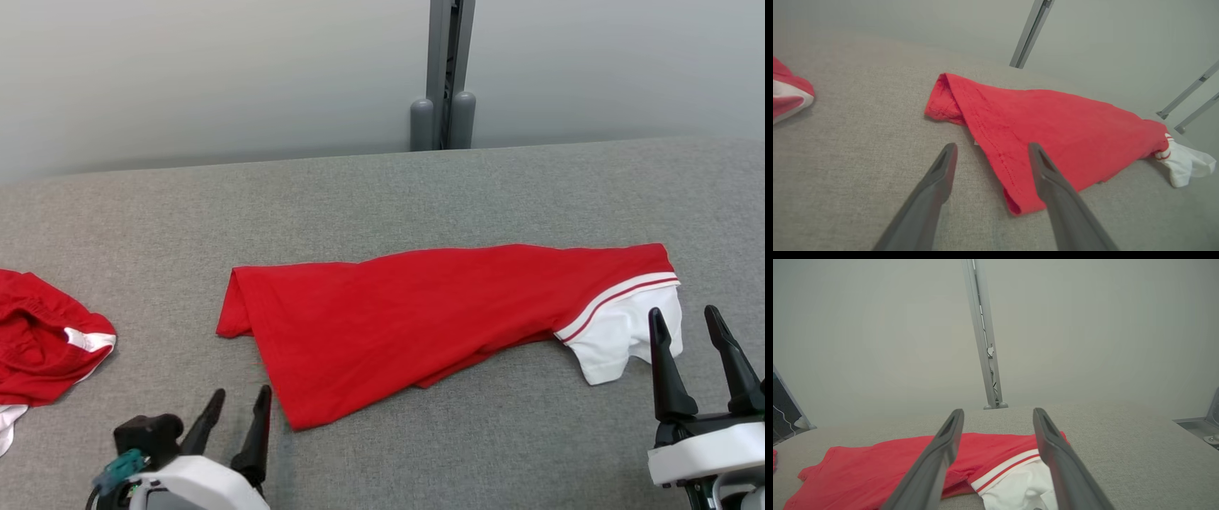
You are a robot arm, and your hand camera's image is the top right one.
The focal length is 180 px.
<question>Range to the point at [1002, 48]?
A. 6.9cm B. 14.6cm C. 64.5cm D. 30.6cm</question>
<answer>C</answer>
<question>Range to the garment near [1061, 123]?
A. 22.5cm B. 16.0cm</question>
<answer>A</answer>
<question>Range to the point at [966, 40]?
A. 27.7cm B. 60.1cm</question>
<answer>B</answer>
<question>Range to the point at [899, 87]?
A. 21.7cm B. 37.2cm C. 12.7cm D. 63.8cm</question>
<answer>A</answer>
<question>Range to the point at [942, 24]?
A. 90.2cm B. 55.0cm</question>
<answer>B</answer>
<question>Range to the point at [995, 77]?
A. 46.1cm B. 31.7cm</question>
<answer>B</answer>
